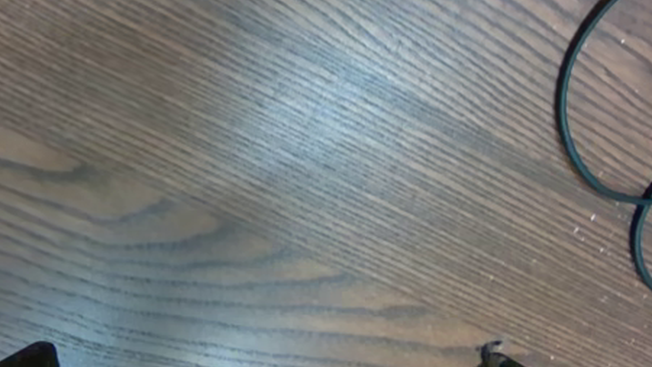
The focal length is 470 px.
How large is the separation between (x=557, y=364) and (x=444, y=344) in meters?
0.070

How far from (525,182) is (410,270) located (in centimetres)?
7.2

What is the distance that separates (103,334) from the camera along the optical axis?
0.696ft

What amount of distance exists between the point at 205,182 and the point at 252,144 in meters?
0.028

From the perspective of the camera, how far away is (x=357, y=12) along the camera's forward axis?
0.216m

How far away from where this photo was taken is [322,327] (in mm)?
236

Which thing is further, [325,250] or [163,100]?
[325,250]

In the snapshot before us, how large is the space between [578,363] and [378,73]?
0.199 m

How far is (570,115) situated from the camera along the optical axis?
0.248 metres

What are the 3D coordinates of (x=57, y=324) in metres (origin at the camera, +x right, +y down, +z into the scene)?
(-0.127, 0.066, 0.206)

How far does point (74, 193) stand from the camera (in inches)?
7.86

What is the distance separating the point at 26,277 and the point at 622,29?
30.6cm

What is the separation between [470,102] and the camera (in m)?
0.235

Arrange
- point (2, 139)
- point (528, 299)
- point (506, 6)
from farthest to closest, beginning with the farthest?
point (528, 299) → point (506, 6) → point (2, 139)

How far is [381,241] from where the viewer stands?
0.775ft

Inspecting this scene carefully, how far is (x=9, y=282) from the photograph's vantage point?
19.9cm

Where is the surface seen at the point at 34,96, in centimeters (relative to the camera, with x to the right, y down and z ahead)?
(-12.5, -3.8, 19.0)

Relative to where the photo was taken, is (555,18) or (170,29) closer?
(170,29)

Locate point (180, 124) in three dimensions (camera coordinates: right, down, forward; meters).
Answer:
(-0.065, -0.027, 0.206)

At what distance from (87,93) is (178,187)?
0.056 metres

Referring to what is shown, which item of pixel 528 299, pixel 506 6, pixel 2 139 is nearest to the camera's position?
pixel 2 139

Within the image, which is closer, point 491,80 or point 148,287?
point 148,287

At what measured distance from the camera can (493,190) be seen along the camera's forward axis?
9.65 inches
